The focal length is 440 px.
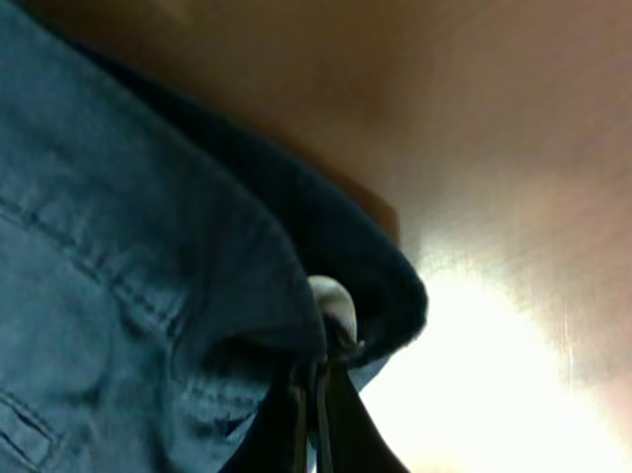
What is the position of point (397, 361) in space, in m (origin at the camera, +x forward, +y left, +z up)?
(0.127, -0.023, -0.036)

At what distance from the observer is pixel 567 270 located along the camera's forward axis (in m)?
0.113

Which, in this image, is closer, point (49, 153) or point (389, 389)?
point (49, 153)

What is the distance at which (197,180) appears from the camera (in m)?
0.107

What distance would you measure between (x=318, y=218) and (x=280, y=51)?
0.130 ft

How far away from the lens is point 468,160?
10.4 cm

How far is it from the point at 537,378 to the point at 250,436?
97mm

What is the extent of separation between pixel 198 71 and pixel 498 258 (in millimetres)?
86

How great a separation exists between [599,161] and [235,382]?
0.105m

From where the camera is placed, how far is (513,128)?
100 millimetres

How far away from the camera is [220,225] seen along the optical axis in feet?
0.364

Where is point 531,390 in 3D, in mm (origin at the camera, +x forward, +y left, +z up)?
(128, -62, -44)

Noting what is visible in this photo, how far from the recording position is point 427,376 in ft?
0.422

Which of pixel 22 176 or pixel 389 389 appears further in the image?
pixel 389 389

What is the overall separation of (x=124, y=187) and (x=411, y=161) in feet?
0.233

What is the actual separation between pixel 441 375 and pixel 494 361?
1.5 centimetres

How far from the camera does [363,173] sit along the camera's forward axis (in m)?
0.107

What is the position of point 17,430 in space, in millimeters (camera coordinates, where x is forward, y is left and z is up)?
(142, 97, -63)

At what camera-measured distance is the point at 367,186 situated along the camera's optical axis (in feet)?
0.355

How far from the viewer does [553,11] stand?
0.298ft
